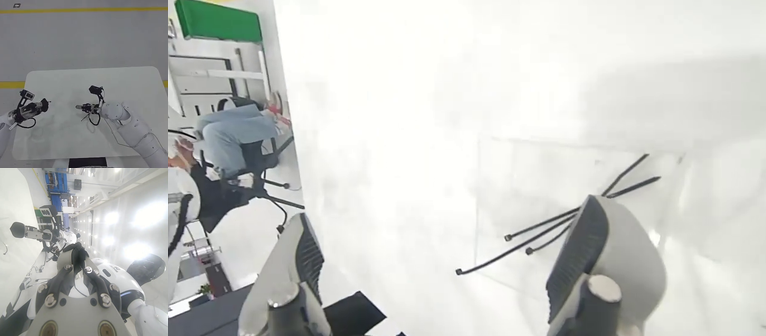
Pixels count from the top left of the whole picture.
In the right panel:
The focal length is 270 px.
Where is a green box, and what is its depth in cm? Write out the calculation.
Position in the image: (217, 20)
Edge pixels: (214, 39), (222, 5)
Apparent span = sqrt((222 - 214)^2 + (39 - 5)^2) = 35 px
Actual span: about 24.4 cm
Distance from the camera = focal length * actual span / apparent span = 270 * 24.4 / 35 = 188.2 cm
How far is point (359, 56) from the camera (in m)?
0.28
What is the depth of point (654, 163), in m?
0.13
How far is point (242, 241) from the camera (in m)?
4.37
